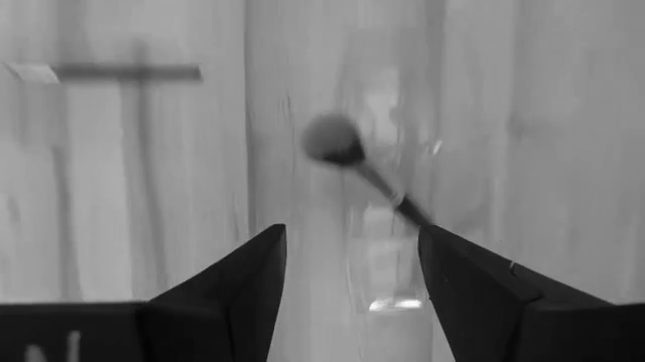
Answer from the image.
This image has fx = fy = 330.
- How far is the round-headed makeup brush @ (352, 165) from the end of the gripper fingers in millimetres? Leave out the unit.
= 129
